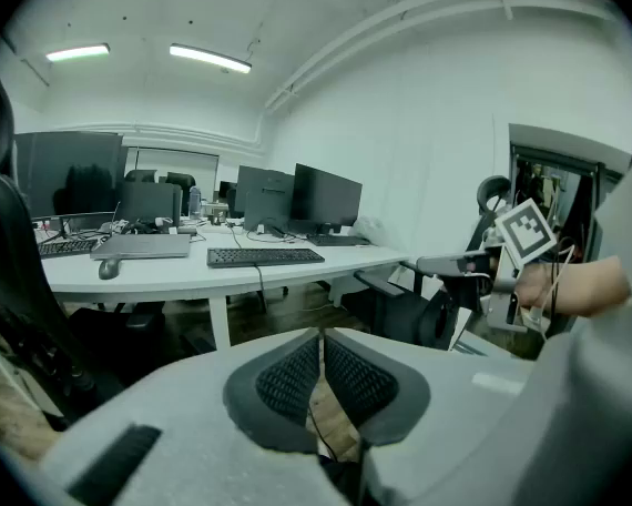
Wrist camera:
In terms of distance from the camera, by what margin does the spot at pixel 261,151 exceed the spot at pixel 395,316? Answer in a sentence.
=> The gap is 249.2 centimeters.
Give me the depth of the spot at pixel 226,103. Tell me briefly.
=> Roughly 232.8 centimeters.
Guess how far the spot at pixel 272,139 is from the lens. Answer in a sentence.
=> I'd estimate 318.0 centimeters.
